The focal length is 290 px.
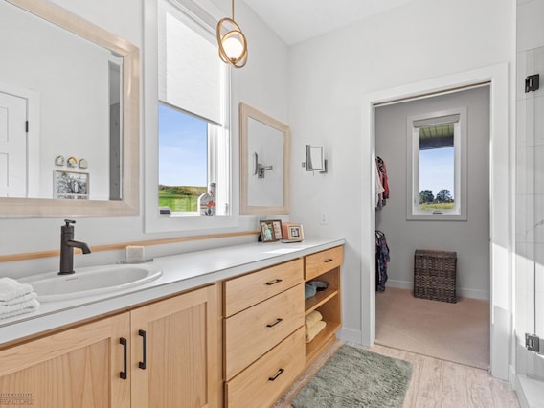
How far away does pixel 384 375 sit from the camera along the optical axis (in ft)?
6.45

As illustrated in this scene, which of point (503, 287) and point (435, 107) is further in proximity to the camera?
point (435, 107)

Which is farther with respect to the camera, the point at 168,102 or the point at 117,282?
the point at 168,102

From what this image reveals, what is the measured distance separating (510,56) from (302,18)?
1.61m

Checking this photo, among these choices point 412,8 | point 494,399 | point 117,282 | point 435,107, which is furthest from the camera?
point 435,107

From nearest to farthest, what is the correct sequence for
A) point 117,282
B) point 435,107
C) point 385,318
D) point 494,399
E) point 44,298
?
point 44,298
point 117,282
point 494,399
point 385,318
point 435,107

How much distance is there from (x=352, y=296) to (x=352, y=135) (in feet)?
4.69

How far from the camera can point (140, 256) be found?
1.50 meters

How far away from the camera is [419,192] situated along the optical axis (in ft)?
13.2

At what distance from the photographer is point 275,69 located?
275 cm

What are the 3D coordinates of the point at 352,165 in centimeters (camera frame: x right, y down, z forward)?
(72, -35, 254)

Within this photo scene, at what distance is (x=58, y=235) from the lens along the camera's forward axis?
129cm

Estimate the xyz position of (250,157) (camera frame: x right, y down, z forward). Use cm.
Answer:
(-18, -39, 246)

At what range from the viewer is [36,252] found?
3.99 ft

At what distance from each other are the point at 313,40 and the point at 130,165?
216cm

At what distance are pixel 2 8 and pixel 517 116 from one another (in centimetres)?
274

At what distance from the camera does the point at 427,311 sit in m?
3.15

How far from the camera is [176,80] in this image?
186 centimetres

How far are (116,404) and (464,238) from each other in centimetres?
402

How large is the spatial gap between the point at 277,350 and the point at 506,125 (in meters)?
2.10

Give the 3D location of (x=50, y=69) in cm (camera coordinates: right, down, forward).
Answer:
(-97, -59, 130)

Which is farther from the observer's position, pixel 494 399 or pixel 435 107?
pixel 435 107

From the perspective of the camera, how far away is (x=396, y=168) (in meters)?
4.11
